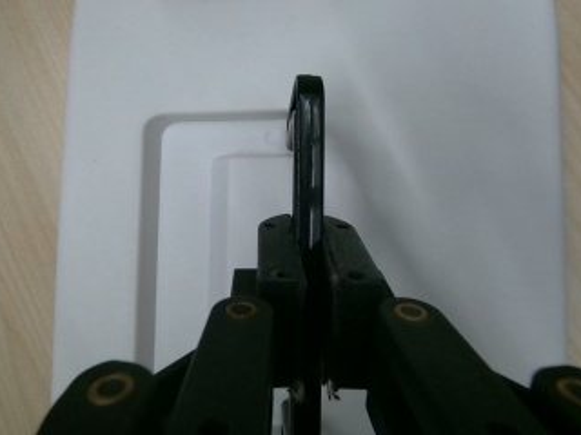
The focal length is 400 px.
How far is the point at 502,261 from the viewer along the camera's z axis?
0.159m

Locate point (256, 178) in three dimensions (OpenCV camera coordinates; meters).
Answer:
(-0.014, -0.016, 0.166)

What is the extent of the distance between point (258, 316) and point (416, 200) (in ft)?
0.363

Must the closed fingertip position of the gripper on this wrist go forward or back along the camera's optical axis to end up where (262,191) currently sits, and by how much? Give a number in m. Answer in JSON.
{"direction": "forward", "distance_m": 0.052}

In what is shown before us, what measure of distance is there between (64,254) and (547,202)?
0.201 m

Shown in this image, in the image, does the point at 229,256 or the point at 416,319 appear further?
the point at 229,256

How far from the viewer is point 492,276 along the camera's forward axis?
6.27 inches

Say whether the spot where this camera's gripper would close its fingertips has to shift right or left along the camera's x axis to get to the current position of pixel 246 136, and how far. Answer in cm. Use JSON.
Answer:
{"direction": "left", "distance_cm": 2.0}

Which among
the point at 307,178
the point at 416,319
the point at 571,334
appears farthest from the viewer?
the point at 571,334

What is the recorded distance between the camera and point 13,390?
16.5 cm

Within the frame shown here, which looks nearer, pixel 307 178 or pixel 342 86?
pixel 307 178

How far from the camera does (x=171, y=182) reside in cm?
16.7

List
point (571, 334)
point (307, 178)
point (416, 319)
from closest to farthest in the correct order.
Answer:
point (416, 319) < point (307, 178) < point (571, 334)

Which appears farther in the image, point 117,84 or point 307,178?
point 117,84

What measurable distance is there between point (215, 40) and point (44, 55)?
8.1 cm

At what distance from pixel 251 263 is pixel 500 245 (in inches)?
3.88

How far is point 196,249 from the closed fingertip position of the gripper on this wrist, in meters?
0.066

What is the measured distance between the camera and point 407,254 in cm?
16.1

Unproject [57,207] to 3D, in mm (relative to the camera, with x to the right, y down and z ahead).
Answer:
(-104, -5, 169)

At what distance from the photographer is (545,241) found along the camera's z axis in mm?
159

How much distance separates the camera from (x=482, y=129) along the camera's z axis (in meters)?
0.163

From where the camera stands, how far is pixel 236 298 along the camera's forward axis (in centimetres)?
7.5

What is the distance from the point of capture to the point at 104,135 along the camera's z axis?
0.170m

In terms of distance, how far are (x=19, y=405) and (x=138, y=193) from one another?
0.353ft

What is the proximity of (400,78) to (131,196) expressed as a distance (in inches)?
4.87

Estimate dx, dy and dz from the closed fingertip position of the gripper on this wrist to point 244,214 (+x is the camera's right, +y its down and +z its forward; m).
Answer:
(-0.020, -0.008, 0.052)

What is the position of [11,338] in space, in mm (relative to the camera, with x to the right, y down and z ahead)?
(-124, 54, 166)
